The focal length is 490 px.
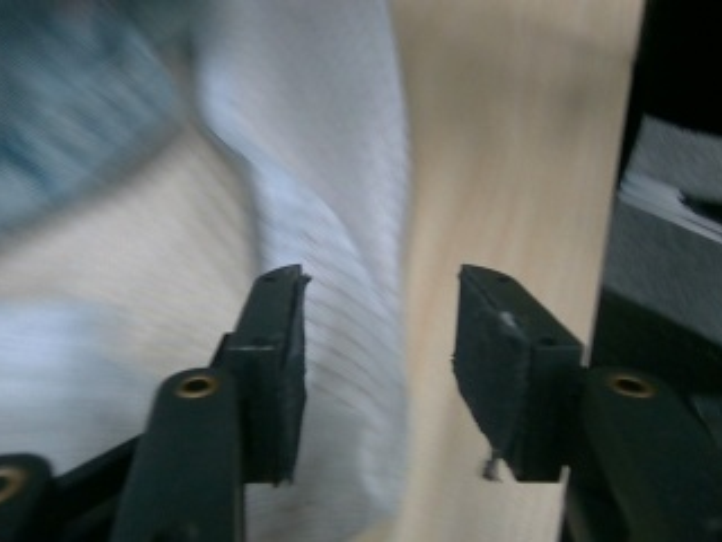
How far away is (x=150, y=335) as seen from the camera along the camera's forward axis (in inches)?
5.49

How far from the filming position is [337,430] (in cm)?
13.8

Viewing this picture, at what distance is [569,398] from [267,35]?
18.4cm

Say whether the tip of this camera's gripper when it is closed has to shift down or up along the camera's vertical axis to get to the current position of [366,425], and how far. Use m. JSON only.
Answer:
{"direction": "down", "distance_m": 0.037}

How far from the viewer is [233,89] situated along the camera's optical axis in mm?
184

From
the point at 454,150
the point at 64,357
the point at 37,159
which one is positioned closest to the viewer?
the point at 64,357

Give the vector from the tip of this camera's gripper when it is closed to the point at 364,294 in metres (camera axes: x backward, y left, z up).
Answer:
(-0.043, 0.004, 0.000)

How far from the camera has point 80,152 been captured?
161mm

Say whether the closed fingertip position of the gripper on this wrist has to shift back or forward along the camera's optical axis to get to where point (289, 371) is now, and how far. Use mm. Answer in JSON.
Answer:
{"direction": "back", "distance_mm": 39}

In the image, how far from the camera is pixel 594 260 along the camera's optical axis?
0.616 feet

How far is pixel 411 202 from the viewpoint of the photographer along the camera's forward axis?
7.18 inches

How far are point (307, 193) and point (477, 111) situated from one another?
0.093 meters

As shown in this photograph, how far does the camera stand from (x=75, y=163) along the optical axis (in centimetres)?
15.9

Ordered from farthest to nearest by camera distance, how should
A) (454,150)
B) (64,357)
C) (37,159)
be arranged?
(454,150)
(37,159)
(64,357)

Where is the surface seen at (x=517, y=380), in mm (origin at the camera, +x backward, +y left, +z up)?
(-75, -24, -17)

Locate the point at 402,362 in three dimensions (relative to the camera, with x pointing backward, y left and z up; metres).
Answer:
(-0.153, -0.013, -0.028)

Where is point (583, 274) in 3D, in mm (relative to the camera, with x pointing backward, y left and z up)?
(-184, -82, -1)

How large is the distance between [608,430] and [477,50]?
215mm

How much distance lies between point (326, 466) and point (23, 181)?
0.426 ft

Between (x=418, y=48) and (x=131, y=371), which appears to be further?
(x=418, y=48)

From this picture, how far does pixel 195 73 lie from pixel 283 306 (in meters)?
0.146

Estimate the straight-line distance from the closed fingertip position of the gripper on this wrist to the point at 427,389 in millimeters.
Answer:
49

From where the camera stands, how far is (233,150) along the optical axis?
174 millimetres

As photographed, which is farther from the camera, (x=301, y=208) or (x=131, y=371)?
(x=301, y=208)

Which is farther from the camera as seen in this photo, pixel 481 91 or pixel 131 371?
pixel 481 91

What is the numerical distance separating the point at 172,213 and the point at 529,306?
0.393ft

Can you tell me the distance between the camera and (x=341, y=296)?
0.154 meters
